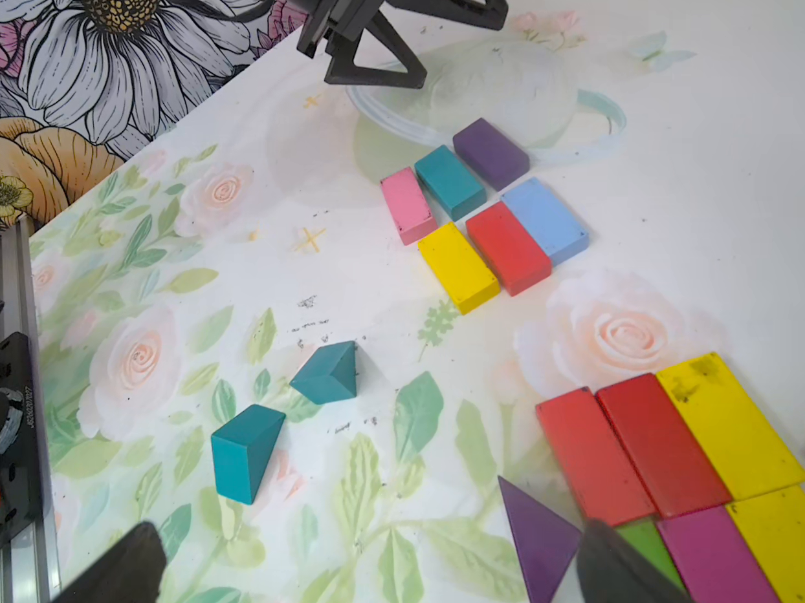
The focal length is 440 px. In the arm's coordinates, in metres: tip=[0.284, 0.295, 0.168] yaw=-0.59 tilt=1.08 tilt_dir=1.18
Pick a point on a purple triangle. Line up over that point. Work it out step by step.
Purple triangle: pixel (545, 534)
Where the gripper would land: (476, 573)
Error right in the picture: about 0.036 m
Error up in the picture: about 0.013 m
Picture right, in the arm's axes = (cos(yaw), sin(yaw)) = (cos(-0.59), sin(-0.59)) = (0.831, -0.556)
Picture up, in the arm's axes = (-sin(yaw), cos(yaw)) = (0.556, 0.831)
Move = error right * picture right + error up * picture up = 0.036 * (0.831, -0.556) + 0.013 * (0.556, 0.831) = (0.037, -0.009) m
Target = tip + move = (0.284, 0.295) + (0.037, -0.009) = (0.321, 0.286) m
Distance to move = sqrt(0.037^2 + (-0.009)^2) = 0.038 m
Lined up before moving (within 0.02 m)? 0.038 >= 0.02, so no
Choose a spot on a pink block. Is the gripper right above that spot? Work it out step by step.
Pink block: pixel (726, 582)
Where the gripper would land: (476, 573)
Error right in the picture: about 0.102 m
Error up in the picture: about -0.004 m
Picture right, in the arm's axes = (cos(yaw), sin(yaw)) = (cos(-0.59), sin(-0.59)) = (0.831, -0.556)
Picture up, in the arm's axes = (-sin(yaw), cos(yaw)) = (0.556, 0.831)
Move = error right * picture right + error up * picture up = 0.102 * (0.831, -0.556) + (-0.004) * (0.556, 0.831) = (0.083, -0.060) m
Target = tip + move = (0.284, 0.295) + (0.083, -0.060) = (0.367, 0.235) m
Distance to move = sqrt(0.083^2 + (-0.060)^2) = 0.102 m
Lined up (within 0.02 m)? 0.102 >= 0.02, so no
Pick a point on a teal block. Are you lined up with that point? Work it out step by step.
Teal block: pixel (243, 442)
Where the gripper would land: (476, 573)
Error right in the picture: about -0.130 m
Error up in the picture: about 0.063 m
Picture right, in the arm's axes = (cos(yaw), sin(yaw)) = (cos(-0.59), sin(-0.59)) = (0.831, -0.556)
Picture up, in the arm's axes = (-sin(yaw), cos(yaw)) = (0.556, 0.831)
Move = error right * picture right + error up * picture up = -0.130 * (0.831, -0.556) + 0.063 * (0.556, 0.831) = (-0.073, 0.125) m
Target = tip + move = (0.284, 0.295) + (-0.073, 0.125) = (0.211, 0.420) m
Distance to move = sqrt((-0.073)^2 + 0.125^2) = 0.145 m
Lined up (within 0.02 m)? 0.145 >= 0.02, so no
